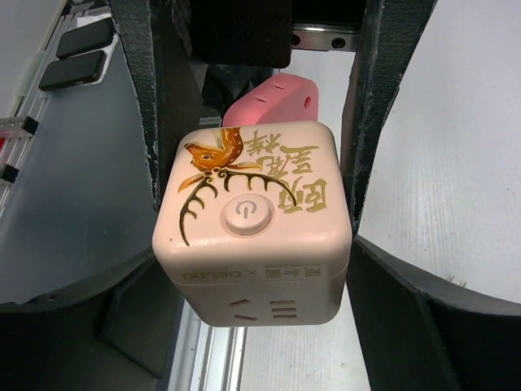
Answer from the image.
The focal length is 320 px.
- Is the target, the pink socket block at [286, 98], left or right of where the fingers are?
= right
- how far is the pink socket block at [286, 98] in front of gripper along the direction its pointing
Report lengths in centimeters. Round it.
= 4
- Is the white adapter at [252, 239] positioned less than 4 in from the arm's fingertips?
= Yes.
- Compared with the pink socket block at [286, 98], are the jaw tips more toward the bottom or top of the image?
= Bottom.
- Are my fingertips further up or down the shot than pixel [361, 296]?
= Up.
